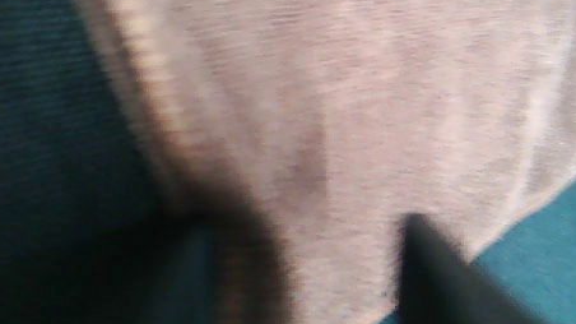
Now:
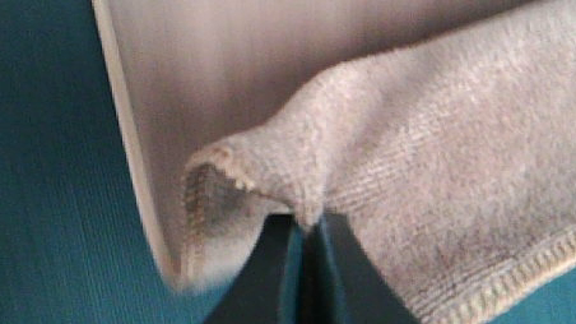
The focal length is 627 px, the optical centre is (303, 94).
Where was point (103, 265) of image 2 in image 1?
out of view
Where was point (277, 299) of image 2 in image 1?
on the gripper
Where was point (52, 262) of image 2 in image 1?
out of view
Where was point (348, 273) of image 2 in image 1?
on the gripper
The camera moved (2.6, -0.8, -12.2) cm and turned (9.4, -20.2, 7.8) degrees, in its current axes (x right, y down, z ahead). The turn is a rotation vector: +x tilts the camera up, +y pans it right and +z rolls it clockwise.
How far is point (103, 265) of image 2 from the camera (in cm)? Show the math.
Match in image 1: out of view, so can't triangulate
Depth ≈ 20.9 cm
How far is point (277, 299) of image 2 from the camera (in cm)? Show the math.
Match in image 1: it moves with the camera, so can't triangulate
Depth ≈ 8.6 cm
